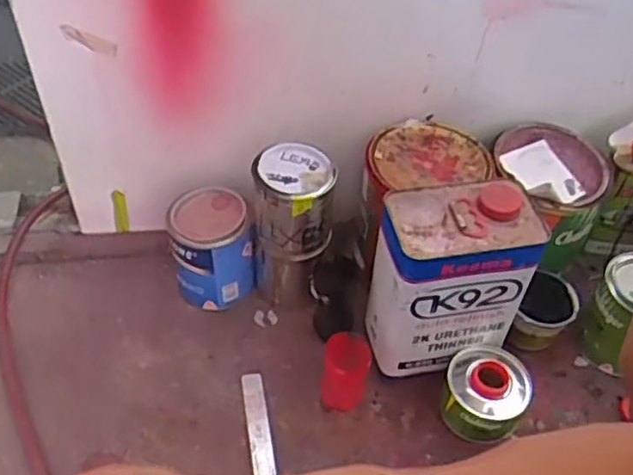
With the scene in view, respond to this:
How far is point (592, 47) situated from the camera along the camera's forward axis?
0.888 m

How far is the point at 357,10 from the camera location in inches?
28.93

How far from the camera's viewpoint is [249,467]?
81.1 cm

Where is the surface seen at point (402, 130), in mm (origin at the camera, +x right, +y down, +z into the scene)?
(116, -143, 896)

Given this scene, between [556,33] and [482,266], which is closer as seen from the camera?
[482,266]

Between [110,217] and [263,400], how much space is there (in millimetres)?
359

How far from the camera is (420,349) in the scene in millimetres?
823

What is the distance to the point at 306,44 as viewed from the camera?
2.740 ft

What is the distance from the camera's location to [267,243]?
2.788 ft

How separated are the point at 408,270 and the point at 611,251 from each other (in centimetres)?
48.4

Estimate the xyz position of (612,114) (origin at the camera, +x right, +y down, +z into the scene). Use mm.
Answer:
(447, -186, 999)

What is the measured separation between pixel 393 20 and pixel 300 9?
0.109 metres

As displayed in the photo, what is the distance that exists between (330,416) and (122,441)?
0.251m

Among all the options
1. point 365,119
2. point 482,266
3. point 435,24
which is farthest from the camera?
point 365,119

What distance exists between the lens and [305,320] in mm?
923

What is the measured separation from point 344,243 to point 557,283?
32.5cm

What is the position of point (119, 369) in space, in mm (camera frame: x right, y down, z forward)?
(-252, 169, 872)

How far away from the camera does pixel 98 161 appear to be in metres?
0.917

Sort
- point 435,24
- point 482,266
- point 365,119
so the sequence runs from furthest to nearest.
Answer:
point 365,119 → point 435,24 → point 482,266

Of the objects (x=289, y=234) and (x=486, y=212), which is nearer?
(x=486, y=212)

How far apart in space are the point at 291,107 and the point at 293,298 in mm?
273

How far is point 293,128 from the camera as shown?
1020 millimetres
